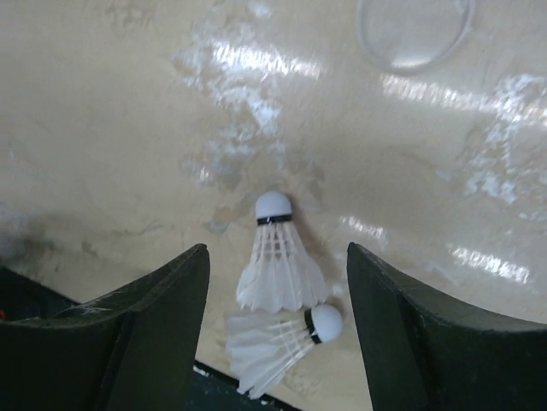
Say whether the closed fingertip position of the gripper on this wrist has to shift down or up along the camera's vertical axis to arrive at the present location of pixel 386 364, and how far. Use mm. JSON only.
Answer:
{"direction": "down", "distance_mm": 25}

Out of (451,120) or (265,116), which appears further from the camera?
(265,116)

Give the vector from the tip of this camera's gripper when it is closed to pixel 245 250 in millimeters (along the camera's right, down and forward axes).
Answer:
(-27, 15, 132)

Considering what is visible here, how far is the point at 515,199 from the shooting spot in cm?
20.5

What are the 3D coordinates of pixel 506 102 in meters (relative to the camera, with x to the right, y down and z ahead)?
(0.134, -0.064, 0.197)

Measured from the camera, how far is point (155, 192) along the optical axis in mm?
301

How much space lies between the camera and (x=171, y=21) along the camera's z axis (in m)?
0.262

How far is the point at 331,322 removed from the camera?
0.801ft

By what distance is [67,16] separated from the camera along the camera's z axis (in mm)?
296

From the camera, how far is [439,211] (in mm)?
222

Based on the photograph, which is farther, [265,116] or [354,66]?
[265,116]

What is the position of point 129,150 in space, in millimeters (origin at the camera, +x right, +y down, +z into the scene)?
(-136, -54, 302)

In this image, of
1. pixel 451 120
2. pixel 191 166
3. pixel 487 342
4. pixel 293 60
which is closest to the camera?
pixel 487 342

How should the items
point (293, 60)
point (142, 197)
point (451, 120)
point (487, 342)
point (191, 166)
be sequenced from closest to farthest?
point (487, 342) < point (451, 120) < point (293, 60) < point (191, 166) < point (142, 197)

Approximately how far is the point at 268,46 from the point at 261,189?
10.4 centimetres

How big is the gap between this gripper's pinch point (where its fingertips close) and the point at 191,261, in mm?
43

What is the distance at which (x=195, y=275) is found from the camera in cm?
12.3

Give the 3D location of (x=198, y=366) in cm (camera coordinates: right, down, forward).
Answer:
(-7.9, 15.0, 32.4)

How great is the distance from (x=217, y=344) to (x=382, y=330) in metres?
0.250

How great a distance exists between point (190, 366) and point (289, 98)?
188 millimetres

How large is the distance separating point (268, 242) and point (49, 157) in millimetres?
262

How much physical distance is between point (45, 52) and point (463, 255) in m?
0.398

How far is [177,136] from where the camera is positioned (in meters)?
0.281

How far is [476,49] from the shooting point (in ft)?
0.645

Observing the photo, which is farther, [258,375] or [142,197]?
[142,197]

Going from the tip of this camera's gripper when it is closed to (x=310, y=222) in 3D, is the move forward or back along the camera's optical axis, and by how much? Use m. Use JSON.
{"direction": "forward", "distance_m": 0.106}
